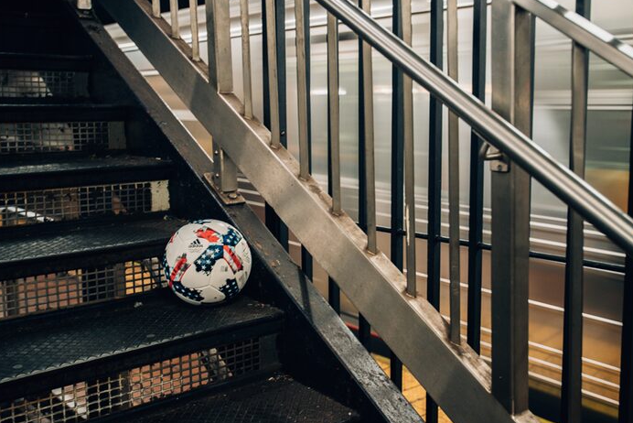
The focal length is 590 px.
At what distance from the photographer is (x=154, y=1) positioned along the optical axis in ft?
7.78

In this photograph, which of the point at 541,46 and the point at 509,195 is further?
the point at 541,46

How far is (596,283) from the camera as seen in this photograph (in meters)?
3.08

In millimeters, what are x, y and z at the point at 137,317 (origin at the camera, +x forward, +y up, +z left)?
(1911, -334, 565)

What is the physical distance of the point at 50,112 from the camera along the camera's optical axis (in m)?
2.36

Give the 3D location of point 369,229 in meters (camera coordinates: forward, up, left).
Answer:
(1.65, -0.05, -0.15)

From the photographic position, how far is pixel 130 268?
2070 mm

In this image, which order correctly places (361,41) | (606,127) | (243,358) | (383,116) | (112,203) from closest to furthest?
(361,41) → (243,358) → (112,203) → (606,127) → (383,116)

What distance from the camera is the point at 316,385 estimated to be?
185cm

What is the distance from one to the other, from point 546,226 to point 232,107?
77.0 inches

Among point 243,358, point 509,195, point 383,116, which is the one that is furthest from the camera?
point 383,116

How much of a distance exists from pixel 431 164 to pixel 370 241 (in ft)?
1.06

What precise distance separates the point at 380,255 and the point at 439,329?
0.88 ft

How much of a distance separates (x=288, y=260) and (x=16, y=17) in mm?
1879

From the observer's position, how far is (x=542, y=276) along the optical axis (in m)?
3.33

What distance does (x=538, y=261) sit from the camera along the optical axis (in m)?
3.35

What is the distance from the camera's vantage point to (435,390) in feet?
5.14

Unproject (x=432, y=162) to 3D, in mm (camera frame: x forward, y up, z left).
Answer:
(1783, 148, -350)

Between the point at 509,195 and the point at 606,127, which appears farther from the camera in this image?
the point at 606,127

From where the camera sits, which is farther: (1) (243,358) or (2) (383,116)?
(2) (383,116)

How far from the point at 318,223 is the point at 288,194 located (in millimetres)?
156

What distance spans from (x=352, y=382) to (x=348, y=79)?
2645 millimetres

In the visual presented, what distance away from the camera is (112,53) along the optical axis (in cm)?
262
